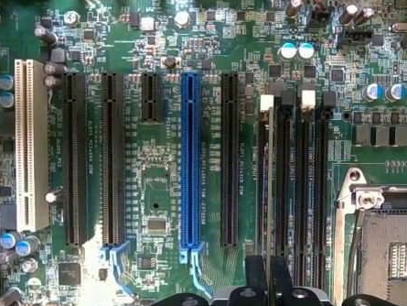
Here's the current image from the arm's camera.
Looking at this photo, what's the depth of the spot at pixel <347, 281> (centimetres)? 18.8
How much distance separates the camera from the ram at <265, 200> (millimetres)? 191
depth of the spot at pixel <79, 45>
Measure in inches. 7.8
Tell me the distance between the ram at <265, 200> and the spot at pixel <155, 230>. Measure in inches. 2.4
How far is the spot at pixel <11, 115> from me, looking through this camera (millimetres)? 196
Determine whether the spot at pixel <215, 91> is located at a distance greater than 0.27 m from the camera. No
